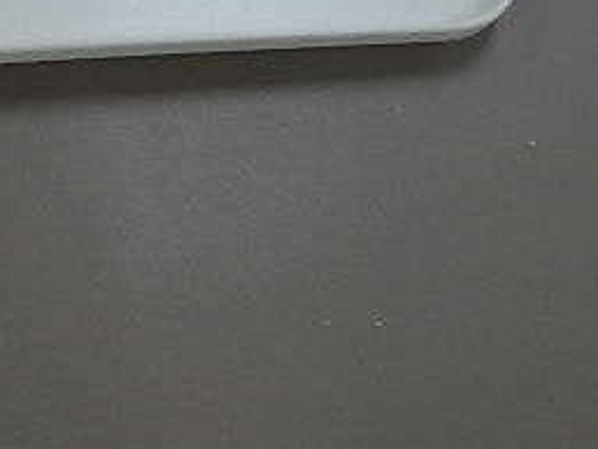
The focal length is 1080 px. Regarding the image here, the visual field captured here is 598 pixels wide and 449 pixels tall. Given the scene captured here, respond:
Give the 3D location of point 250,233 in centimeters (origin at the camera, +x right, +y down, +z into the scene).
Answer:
(-1.4, 0.3, 31.6)

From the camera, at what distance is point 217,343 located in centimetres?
29.8

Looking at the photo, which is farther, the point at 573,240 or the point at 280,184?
the point at 573,240

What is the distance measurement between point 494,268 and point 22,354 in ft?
0.475

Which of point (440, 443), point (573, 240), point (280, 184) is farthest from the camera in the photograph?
point (573, 240)

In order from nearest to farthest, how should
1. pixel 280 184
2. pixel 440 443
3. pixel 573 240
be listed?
pixel 440 443 < pixel 280 184 < pixel 573 240

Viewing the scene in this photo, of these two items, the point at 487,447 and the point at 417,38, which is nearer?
the point at 487,447

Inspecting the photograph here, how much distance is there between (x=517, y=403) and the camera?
317 mm

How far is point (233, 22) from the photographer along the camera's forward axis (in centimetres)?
34.7

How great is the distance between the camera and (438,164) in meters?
0.347

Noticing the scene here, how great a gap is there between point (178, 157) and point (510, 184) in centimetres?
10.8

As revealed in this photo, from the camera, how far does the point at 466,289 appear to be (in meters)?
0.329

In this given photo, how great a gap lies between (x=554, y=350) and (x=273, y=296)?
8.7 cm

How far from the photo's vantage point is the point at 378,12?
0.366 metres

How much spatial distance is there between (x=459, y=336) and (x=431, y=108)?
79mm

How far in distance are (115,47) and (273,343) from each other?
0.101 metres

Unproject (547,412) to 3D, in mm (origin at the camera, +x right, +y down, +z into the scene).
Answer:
(72, 55, 318)

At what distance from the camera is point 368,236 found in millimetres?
328

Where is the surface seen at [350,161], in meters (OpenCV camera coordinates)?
(0.016, -0.019, 0.338)

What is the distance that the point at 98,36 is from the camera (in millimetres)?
330

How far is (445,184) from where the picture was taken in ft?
1.130

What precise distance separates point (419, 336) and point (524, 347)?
33 mm
